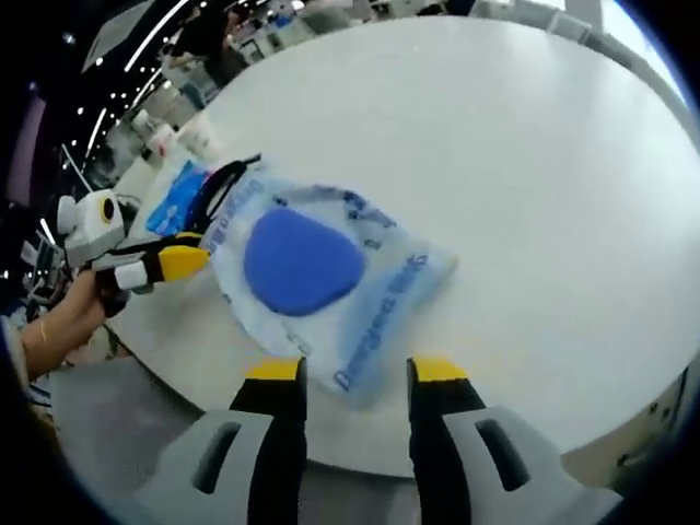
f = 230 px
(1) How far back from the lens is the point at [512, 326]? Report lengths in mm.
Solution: 111 mm
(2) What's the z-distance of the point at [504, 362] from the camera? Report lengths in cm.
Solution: 10.4 cm
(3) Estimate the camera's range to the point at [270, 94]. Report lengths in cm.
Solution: 37.9 cm
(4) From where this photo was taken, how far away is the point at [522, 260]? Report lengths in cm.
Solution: 12.3 cm
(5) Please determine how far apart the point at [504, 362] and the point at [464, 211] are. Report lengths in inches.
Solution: 4.1 in
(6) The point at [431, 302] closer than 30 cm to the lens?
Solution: Yes
